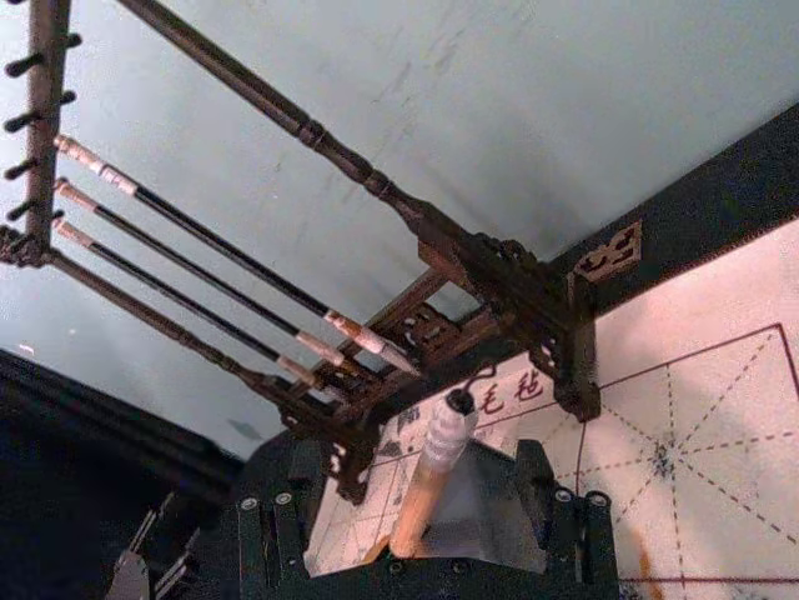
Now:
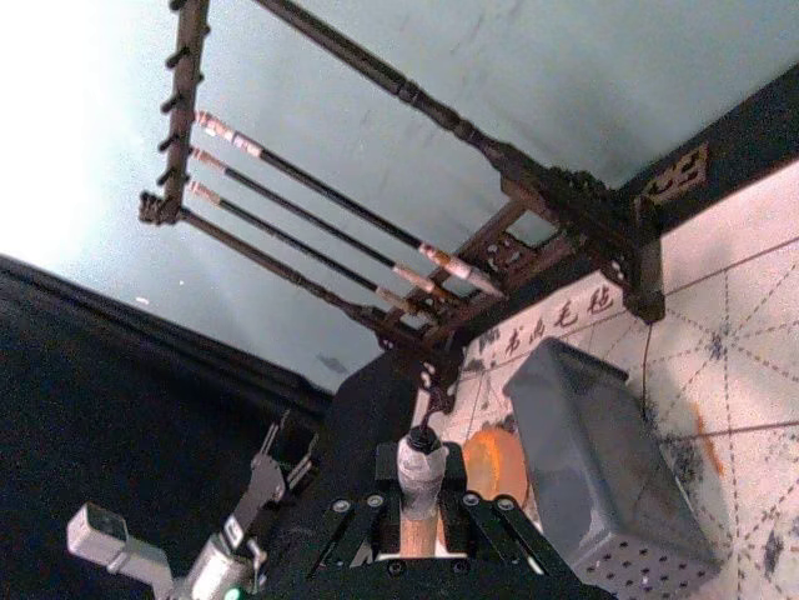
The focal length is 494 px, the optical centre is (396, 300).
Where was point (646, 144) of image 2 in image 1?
[579, 216]
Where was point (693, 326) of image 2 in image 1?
[633, 431]
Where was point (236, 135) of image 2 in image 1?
[106, 168]
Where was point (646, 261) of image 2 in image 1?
[579, 347]
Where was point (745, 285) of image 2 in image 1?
[691, 386]
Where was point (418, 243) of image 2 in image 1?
[324, 310]
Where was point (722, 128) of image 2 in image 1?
[656, 205]
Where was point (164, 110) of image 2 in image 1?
[10, 129]
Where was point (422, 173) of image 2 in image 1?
[342, 229]
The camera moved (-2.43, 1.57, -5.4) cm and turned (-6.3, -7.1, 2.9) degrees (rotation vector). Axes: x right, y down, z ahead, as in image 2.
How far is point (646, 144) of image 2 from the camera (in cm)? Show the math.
Match in image 1: (579, 216)
Lens distortion: small
With the camera's turn undone = (579, 216) rotated by (6.3, 7.1, -2.9) degrees = (652, 141)
Disparity in x = 652 - 646 = 6 px, too small to triangulate
Depth by eye ~ 39.4 cm
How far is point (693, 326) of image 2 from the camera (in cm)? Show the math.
Match in image 1: (633, 431)
Lens distortion: small
With the camera's turn undone = (633, 431) rotated by (6.3, 7.1, -2.9) degrees = (712, 367)
Disparity in y = 367 - 326 = 41 px
Pixels from centre = 367 - 300 = 67 px
Depth = (focal length * move down - pixels from centre * move ahead) / disparity = (494 * 1.57 - 67 * (-5.4)) / 41 = (775.58 - (-361.8)) / 41 = 1137.38 / 41 = 27.7 cm
